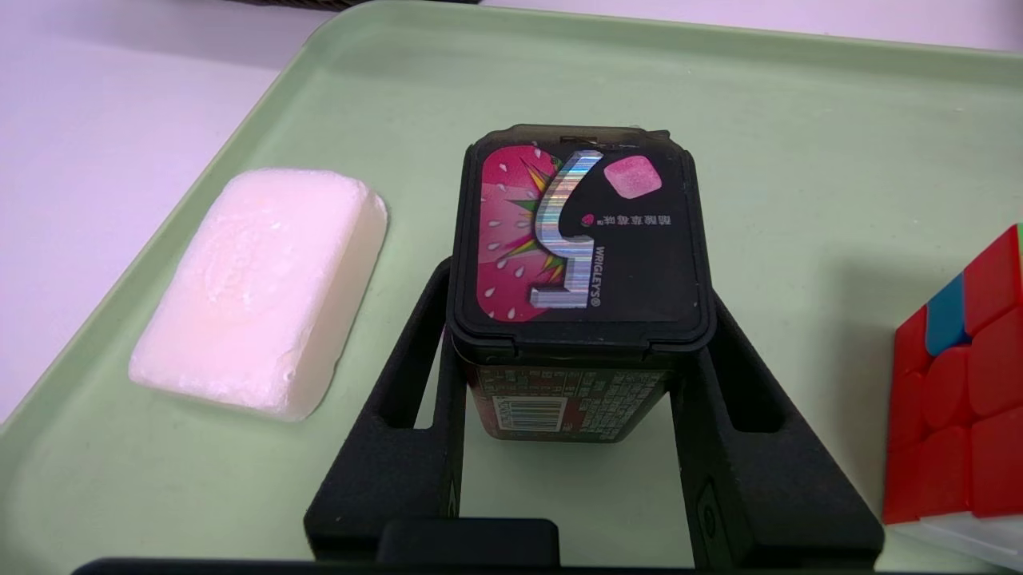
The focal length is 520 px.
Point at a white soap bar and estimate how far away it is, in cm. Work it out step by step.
Position in the image: (264, 288)
Endpoints: (217, 402), (307, 169)
Span in pixels = √((307 − 217)² + (402 − 169)²) = 250 px
Physical span ≈ 8.4 cm
Distance = focal length × physical span ÷ span in pixels = 520 × 8.4 ÷ 250 = 17.5 cm
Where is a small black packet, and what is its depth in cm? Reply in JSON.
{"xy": [579, 240], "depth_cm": 9.6}
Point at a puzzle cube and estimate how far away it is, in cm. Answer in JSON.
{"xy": [959, 383], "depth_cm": 10.8}
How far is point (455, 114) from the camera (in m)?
0.225
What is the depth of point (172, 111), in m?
0.268
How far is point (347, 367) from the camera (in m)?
0.177
